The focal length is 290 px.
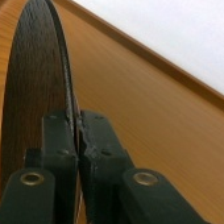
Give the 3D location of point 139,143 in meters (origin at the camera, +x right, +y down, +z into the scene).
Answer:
(0.022, 0.027, 0.261)

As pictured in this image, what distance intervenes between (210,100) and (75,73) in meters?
0.12

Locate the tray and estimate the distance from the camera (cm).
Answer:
(177, 122), 26.1 cm

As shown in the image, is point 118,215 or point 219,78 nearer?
point 118,215

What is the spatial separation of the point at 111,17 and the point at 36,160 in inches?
9.42

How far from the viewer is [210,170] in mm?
247

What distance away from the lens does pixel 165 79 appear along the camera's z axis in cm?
27.1

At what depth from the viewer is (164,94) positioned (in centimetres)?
26.8

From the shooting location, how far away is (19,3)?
0.32 m

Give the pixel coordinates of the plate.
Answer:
(33, 82)

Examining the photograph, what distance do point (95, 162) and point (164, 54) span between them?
22.0cm

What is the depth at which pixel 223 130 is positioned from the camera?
0.831ft

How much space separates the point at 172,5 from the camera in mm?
291

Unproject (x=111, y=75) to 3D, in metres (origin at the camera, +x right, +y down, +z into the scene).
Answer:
(-0.002, -0.035, 0.281)

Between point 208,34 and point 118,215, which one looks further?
point 208,34

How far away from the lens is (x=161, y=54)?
11.08 inches

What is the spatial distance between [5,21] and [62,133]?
0.28m

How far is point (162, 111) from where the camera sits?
0.27 m

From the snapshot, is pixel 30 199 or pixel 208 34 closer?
pixel 30 199
